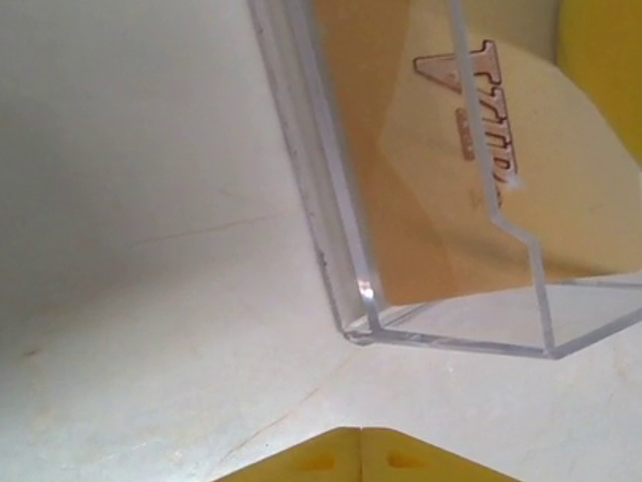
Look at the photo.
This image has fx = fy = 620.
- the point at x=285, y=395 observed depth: 138 mm
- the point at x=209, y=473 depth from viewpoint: 131 mm
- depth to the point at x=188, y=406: 127 mm
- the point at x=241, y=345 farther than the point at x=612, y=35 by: 41 mm
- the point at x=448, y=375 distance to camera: 160 mm
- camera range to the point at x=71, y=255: 113 mm
